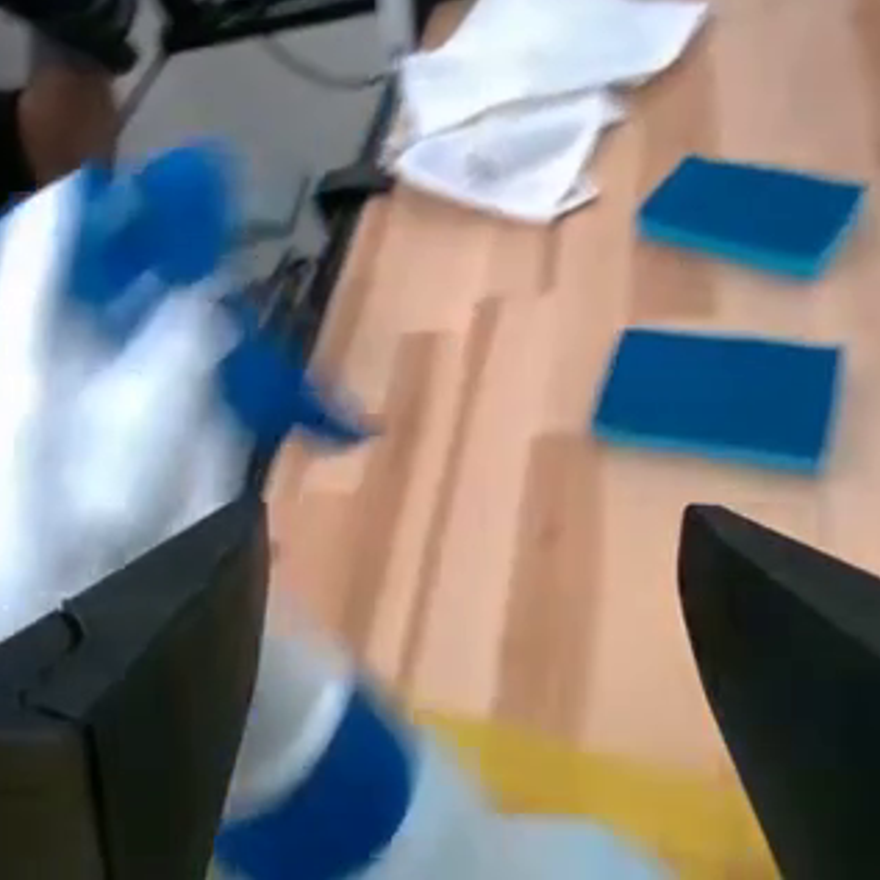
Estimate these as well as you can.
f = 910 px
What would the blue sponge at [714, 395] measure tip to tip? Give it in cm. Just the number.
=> 10.4
